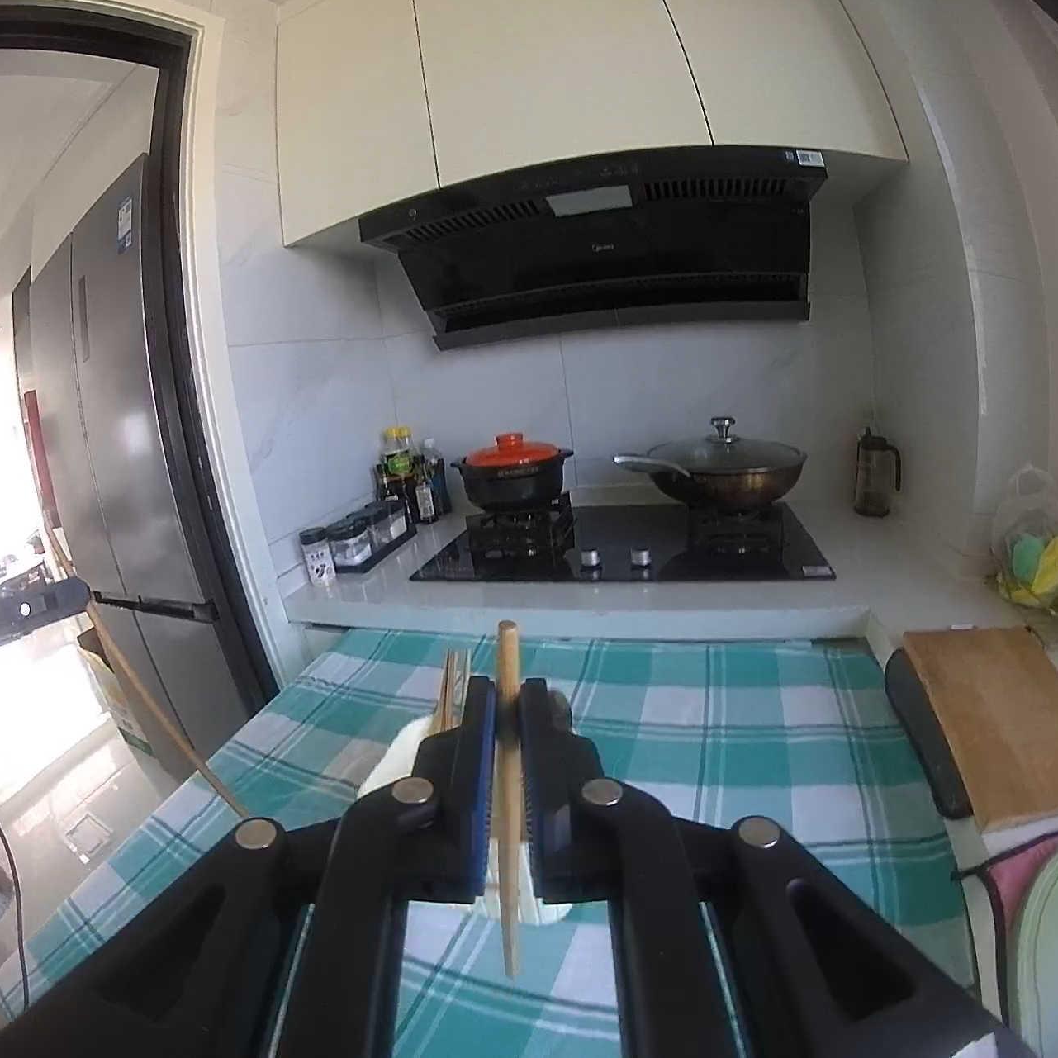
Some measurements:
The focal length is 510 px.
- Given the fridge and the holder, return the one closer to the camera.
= holder
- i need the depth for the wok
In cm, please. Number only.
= 77.2
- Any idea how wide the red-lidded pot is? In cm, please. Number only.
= 12.7
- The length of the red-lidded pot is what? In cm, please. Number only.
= 20.5
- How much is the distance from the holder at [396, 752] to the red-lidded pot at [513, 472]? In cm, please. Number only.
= 65.0
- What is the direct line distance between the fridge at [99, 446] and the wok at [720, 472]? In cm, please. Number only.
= 137.6
